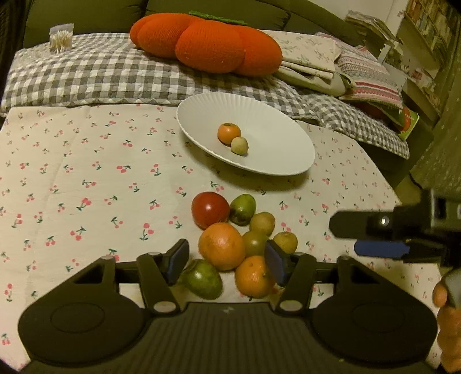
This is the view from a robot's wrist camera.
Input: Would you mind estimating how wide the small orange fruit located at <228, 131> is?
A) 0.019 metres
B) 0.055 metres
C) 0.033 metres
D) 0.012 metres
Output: C)
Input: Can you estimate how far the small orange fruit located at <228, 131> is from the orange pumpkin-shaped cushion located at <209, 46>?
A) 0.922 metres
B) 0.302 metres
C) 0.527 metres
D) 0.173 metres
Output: D)
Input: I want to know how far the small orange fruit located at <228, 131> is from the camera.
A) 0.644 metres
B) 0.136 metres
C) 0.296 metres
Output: C)
